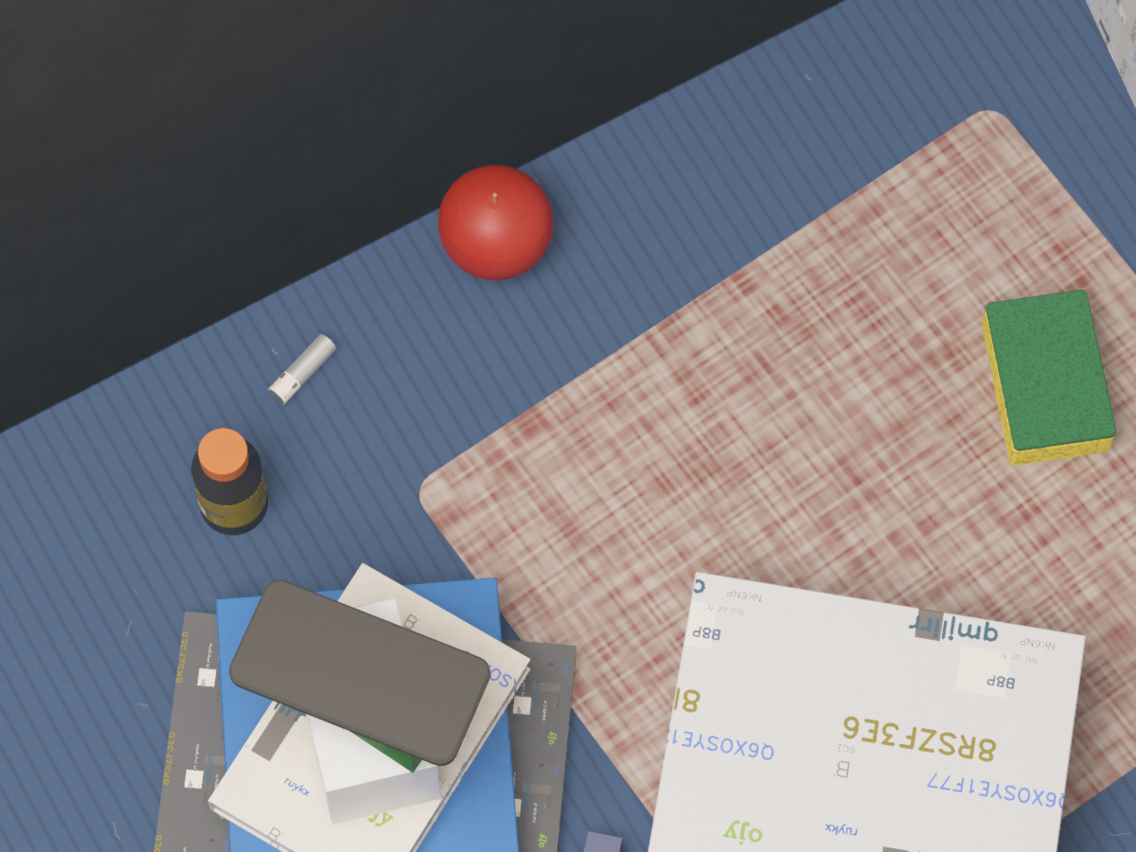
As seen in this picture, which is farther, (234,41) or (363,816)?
(234,41)

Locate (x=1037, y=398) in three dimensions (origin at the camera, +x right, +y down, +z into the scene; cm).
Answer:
(29.6, -1.8, 264.0)

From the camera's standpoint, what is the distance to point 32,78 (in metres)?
2.664

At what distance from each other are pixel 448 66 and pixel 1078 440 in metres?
0.600

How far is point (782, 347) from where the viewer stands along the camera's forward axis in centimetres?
268.7

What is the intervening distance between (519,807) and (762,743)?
0.164 metres

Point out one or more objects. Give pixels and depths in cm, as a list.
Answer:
- sponge [1048,377]: 264.5 cm
- bottle [229,483]: 257.0 cm

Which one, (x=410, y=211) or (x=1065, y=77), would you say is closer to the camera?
(x=1065, y=77)

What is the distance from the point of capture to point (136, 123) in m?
2.800

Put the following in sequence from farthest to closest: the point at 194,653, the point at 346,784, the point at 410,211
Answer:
1. the point at 410,211
2. the point at 194,653
3. the point at 346,784

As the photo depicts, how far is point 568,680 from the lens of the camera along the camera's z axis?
2.596 m

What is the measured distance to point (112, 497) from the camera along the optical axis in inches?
104.34

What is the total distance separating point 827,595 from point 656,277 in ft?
0.907

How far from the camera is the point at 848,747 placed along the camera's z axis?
2.508 metres

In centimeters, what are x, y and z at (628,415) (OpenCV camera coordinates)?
(3.8, -0.7, 267.1)

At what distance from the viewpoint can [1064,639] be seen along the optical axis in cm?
253.2

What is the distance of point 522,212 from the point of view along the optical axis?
8.694ft

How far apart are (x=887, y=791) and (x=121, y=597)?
1.643 ft
